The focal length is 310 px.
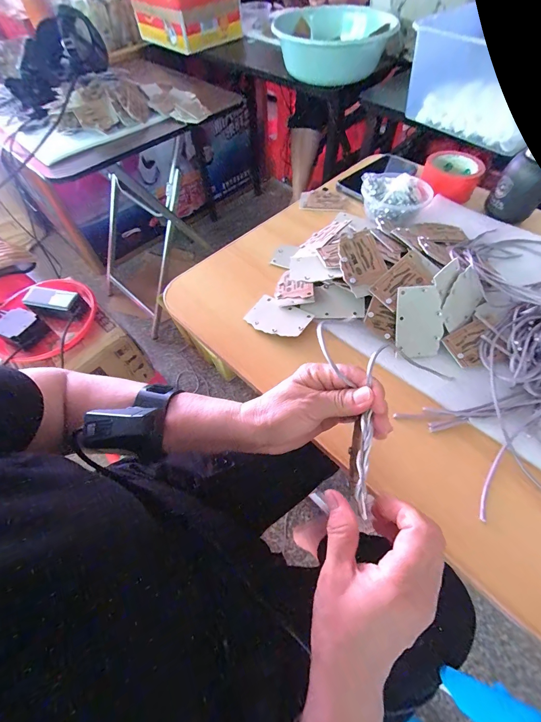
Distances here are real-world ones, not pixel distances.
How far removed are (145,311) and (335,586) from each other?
1401mm

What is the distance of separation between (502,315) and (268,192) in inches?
70.57

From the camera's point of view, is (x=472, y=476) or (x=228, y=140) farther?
(x=228, y=140)

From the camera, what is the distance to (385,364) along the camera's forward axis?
377 millimetres

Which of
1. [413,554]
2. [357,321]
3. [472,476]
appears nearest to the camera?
[413,554]

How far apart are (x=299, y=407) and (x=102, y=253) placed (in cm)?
170.4

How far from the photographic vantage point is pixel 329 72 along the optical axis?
34.36 inches

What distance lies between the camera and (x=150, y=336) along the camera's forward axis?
131.6cm

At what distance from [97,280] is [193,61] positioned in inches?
35.99

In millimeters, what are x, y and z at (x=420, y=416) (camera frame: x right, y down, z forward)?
(169, 62, 346)

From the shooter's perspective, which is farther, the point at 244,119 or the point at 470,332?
the point at 244,119

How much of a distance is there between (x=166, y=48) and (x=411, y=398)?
1396 mm

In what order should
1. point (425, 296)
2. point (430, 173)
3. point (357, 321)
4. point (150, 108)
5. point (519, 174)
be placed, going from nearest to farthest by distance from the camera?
point (425, 296)
point (357, 321)
point (519, 174)
point (430, 173)
point (150, 108)

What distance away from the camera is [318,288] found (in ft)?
1.417

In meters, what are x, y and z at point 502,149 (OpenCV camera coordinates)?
(0.455, -0.414, 0.605)

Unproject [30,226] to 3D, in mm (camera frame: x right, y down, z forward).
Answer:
(-1183, -666, 1523)

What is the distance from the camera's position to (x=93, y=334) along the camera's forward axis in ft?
2.408

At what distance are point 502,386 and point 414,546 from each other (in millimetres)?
246

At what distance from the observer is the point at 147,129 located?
0.800 m

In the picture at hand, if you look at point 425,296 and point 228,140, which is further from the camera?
point 228,140

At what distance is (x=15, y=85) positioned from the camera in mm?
794

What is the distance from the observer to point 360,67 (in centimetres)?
86.2

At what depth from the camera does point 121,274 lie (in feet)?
5.224
